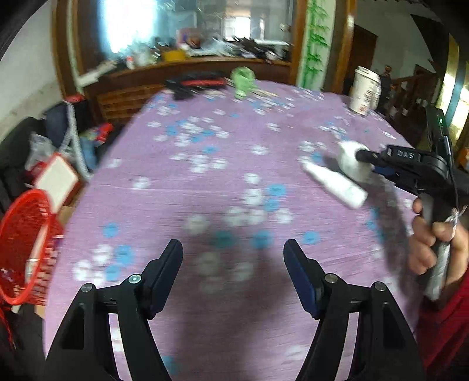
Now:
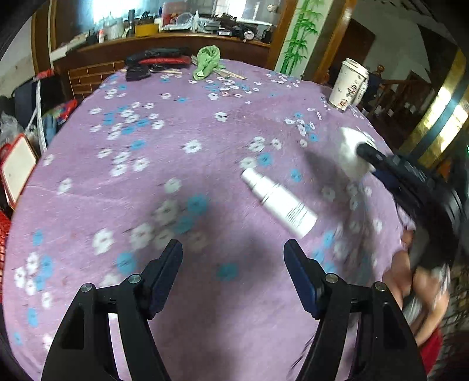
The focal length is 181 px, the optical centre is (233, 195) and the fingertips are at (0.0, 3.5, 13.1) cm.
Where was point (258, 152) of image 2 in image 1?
[310, 152]
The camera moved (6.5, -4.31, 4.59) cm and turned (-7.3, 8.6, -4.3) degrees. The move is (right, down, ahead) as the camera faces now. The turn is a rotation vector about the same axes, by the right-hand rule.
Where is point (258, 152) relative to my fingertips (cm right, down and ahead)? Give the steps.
Same point in image 1: (310, 152)
Lens distortion: too large to triangulate
Depth ~ 25.9 cm
Right of the camera = (x - centre x) * depth / focal length = (258 - 233) * 25.9 / 181 = 3.6 cm
Down from the camera = (y - centre y) * depth / focal length = (152 - 195) * 25.9 / 181 = -6.2 cm
From the fingertips = (right, down, depth) - fingertips = (3.6, -6.2, 25.9) - (0.0, 3.5, 13.1) = (3.6, -9.7, 12.8) cm
If I closed now, would that point be between the fingertips? no
